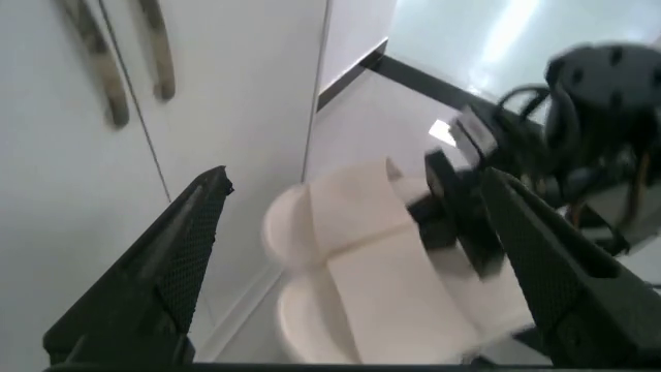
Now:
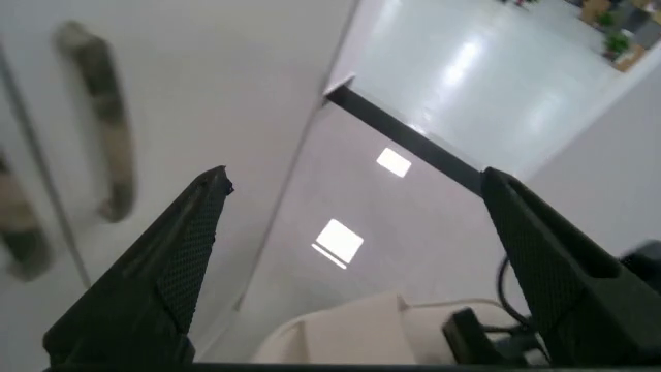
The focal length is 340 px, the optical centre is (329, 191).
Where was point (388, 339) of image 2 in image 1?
[376, 189]
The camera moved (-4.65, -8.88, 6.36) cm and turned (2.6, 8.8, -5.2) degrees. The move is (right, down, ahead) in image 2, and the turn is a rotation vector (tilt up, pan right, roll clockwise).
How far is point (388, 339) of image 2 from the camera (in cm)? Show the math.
Match in image 1: (376, 189)
Lens distortion: small
With the camera's turn undone = (376, 189) rotated by (-2.6, -8.8, 5.2) degrees = (323, 206)
Parallax in y = 206 − 339 = -133 px
Pixels from centre = 206 − 191 = 15 px
Depth = (focal length × move down − pixels from centre × move ahead) / parallax = (340 × (-8.88) − 15 × 6.36) / (-133) = (-3019.2 − 95.4) / (-133) = -3114.6 / (-133) = 23.4 cm
